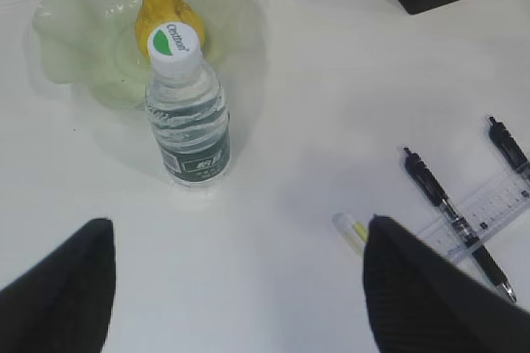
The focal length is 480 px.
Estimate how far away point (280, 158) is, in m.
0.44
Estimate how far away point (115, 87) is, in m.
0.48
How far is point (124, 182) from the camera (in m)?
0.43
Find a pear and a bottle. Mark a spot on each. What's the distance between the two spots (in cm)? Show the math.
Pear: at (163, 6), depth ≈ 44.2 cm
Bottle: at (185, 97), depth ≈ 31.4 cm
Gap across the image ≈ 9.7 cm
Depth gap = 44.2 − 31.4 = 12.8 cm
Total distance = √(gap across the image² + depth gap²) = √(9.7² + 12.8²) = 16.1 cm
